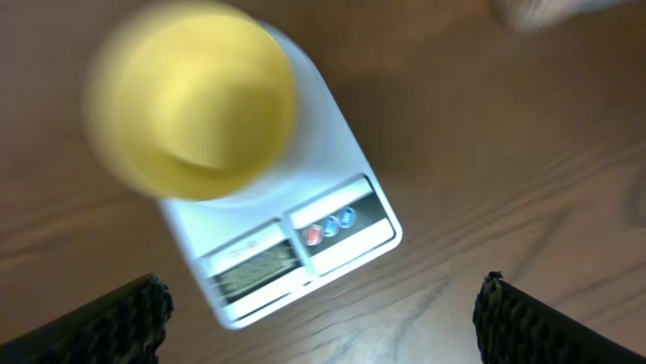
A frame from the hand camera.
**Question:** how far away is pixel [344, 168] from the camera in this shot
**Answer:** 9.9 inches

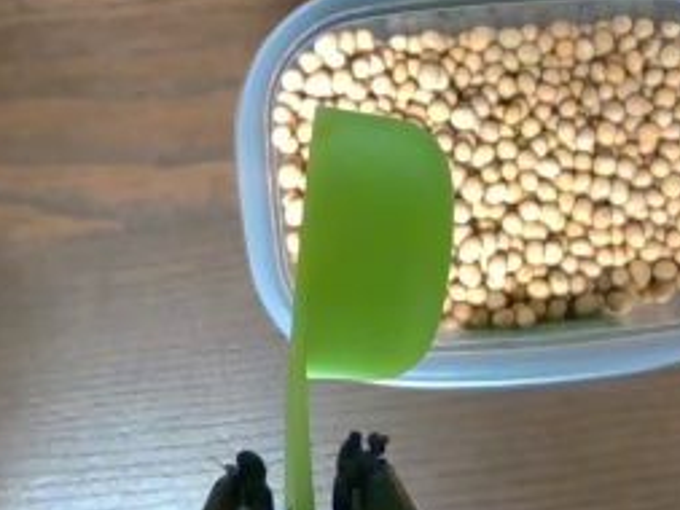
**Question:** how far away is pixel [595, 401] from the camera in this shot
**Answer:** 12.9 inches

